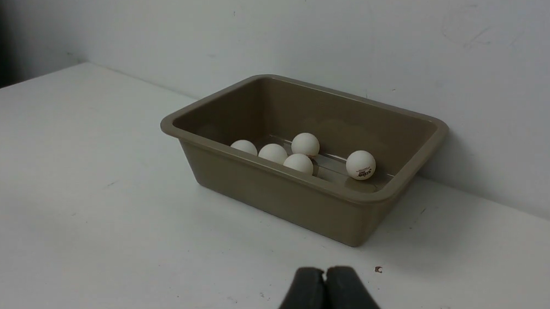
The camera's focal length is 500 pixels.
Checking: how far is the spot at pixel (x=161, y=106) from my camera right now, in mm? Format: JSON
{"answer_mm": 881}

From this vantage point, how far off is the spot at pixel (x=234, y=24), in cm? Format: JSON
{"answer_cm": 77.9}

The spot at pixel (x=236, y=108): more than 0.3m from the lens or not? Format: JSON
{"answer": true}

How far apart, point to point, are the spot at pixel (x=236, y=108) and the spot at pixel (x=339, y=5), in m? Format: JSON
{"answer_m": 0.204}

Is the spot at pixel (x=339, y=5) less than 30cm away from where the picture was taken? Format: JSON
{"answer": false}

